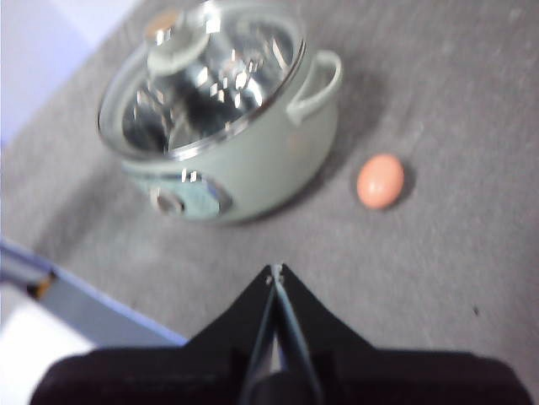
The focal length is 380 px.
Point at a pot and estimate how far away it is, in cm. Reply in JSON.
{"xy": [217, 114], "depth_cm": 50.8}
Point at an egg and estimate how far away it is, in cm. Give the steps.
Pixel: (381, 179)
Opposite edges: (380, 154), (380, 208)
Size in pixels = 208 − 154 = 54 px
Physical size ≈ 5.4 cm
Depth = focal length × physical size / size in pixels = 380 × 5.4 / 54 = 38.0 cm
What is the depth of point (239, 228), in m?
0.44
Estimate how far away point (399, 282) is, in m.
0.34
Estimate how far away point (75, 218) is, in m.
0.56
